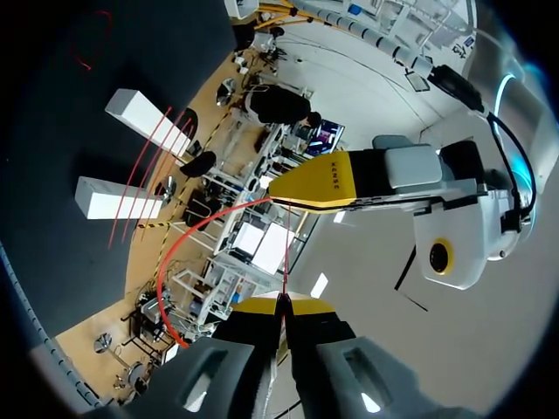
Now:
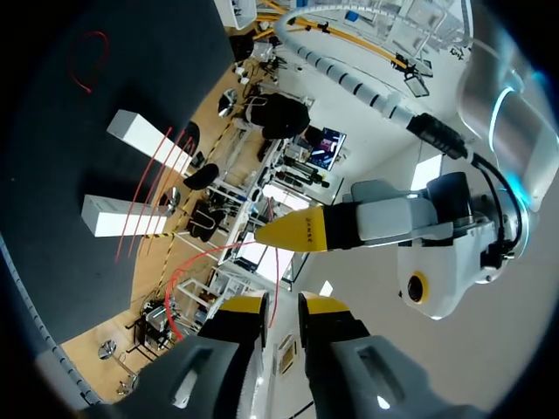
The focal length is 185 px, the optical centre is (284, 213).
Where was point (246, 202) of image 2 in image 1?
[243, 191]
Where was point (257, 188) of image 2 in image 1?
[254, 177]
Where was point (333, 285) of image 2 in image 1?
[328, 279]
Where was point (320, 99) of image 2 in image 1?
[319, 90]
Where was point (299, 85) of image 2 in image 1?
[298, 77]
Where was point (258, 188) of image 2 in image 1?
[254, 178]
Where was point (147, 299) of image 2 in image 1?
[142, 291]
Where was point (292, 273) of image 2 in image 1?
[287, 265]
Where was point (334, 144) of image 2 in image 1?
[332, 136]
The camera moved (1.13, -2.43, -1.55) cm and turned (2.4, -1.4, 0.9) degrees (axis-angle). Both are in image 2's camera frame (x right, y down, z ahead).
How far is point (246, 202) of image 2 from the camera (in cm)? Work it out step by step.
Match in image 1: (243, 191)
Lens distortion: small
Corrected for the turn = (243, 191) rotated by (-2.4, 1.4, -0.9) degrees = (248, 200)
Shift in x = 248 − 246 = 2 px, too small to triangulate
Estimated depth ≈ 196.5 cm
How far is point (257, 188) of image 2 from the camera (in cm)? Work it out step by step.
Match in image 1: (254, 177)
Lens distortion: small
Corrected for the turn = (254, 177) rotated by (-2.4, 1.4, -0.9) degrees = (258, 186)
Shift in y = 186 − 188 = -2 px, too small to triangulate
Estimated depth ≈ 203.9 cm
